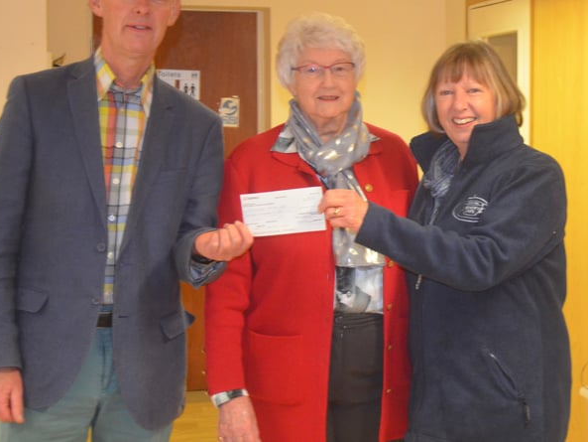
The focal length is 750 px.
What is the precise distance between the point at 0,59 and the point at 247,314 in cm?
183

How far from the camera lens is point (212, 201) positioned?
1.94 metres

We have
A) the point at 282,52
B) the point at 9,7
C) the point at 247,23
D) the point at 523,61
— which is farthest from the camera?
the point at 247,23

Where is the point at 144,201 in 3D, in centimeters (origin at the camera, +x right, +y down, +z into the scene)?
(-37, -5, 182)

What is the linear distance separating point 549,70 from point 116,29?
2526 millimetres

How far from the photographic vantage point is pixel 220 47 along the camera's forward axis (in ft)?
16.0

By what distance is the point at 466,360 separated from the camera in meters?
1.79

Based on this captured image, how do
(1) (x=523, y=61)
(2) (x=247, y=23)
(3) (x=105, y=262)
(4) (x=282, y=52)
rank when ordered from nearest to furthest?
(3) (x=105, y=262) → (4) (x=282, y=52) → (1) (x=523, y=61) → (2) (x=247, y=23)

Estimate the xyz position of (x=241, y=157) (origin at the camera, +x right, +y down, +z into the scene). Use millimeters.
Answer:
(-148, -178, 2090)

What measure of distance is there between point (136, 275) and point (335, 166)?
0.62m

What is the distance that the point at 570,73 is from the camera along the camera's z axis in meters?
3.55

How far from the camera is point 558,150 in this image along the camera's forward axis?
367 cm

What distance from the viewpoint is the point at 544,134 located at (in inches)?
148

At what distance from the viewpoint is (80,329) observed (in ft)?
5.75

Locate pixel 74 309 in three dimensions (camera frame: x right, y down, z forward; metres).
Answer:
(-0.52, 0.21, 1.75)

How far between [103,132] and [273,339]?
704 millimetres

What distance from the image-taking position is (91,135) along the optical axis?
5.85 feet

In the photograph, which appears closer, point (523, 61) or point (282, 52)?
point (282, 52)

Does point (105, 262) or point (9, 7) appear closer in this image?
point (105, 262)

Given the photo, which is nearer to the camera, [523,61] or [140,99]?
[140,99]

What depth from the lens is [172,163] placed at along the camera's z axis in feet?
6.17

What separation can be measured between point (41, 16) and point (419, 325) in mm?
2222

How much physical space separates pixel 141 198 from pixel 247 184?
1.15 feet
